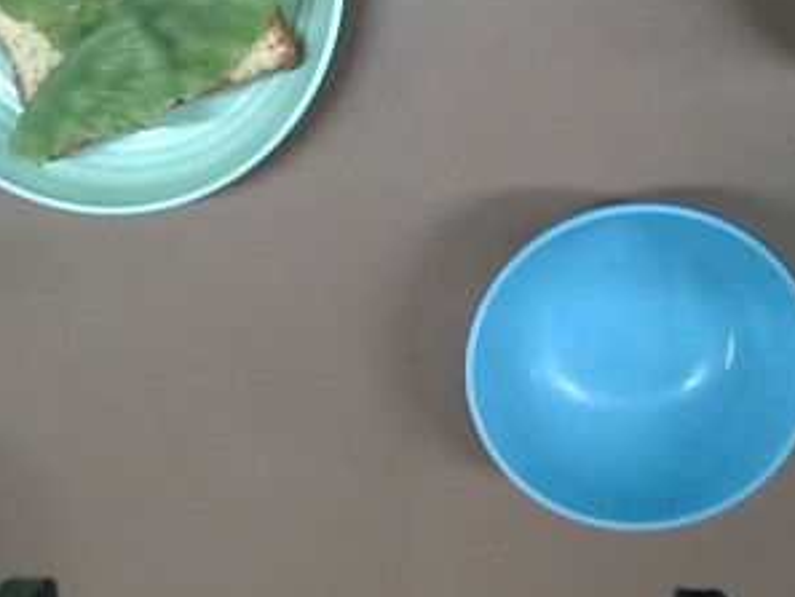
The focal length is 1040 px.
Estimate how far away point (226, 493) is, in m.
0.49
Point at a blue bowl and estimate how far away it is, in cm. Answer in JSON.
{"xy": [641, 362], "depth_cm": 44.7}
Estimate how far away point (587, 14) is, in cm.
41.7
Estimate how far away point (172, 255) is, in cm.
45.8
